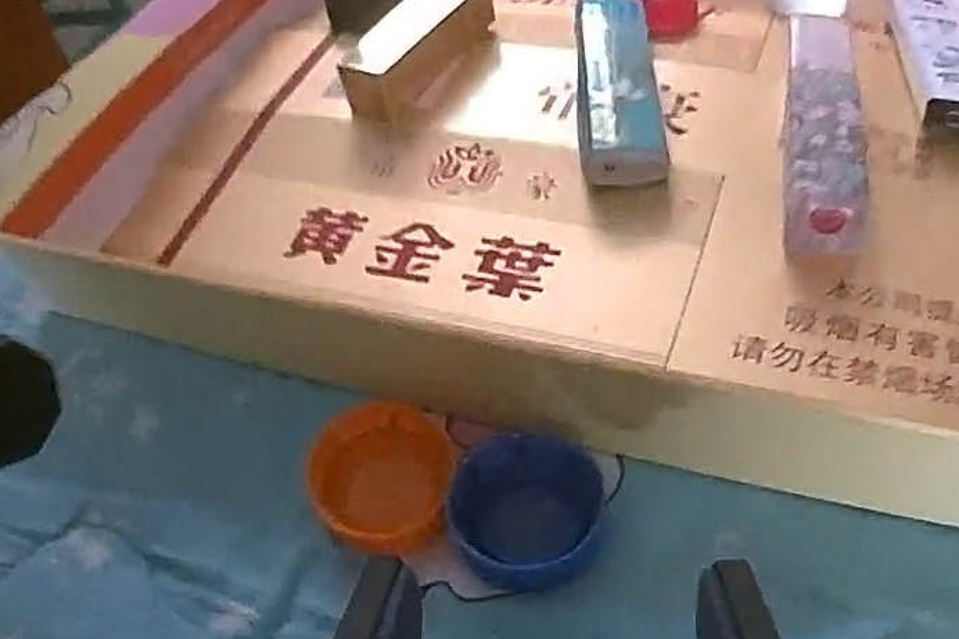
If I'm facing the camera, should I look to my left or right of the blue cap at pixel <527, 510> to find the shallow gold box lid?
left

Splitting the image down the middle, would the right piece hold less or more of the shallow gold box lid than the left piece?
more

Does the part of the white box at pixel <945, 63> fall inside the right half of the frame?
yes

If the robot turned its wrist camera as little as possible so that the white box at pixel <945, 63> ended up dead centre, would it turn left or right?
right

